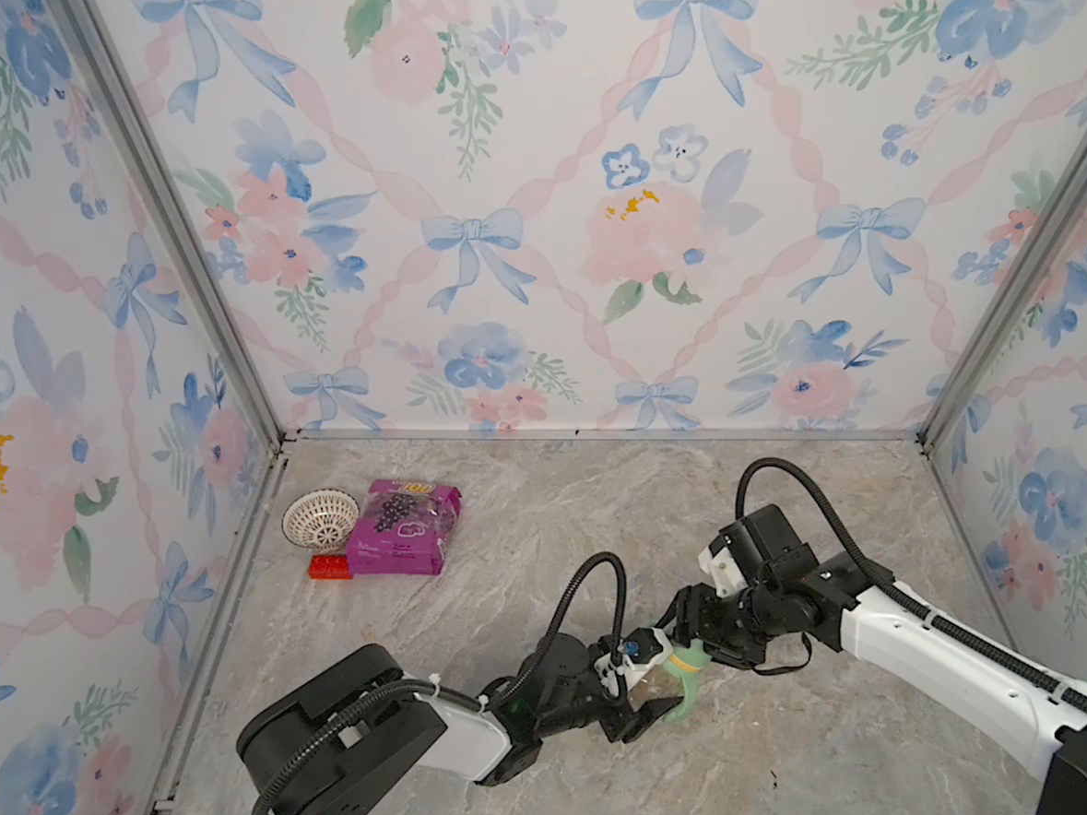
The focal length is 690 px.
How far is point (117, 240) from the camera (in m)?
0.866
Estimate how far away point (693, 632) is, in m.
0.732
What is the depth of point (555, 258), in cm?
102.0
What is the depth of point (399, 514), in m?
1.036
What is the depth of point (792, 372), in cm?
117.8
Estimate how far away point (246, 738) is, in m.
0.492
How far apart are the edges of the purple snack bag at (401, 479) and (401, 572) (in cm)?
15.5
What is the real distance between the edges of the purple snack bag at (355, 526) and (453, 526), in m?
0.144
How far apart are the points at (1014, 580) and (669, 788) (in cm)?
64.6
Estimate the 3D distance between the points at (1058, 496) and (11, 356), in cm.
127.2
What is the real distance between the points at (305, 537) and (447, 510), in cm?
22.5
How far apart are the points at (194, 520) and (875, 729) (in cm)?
101.1
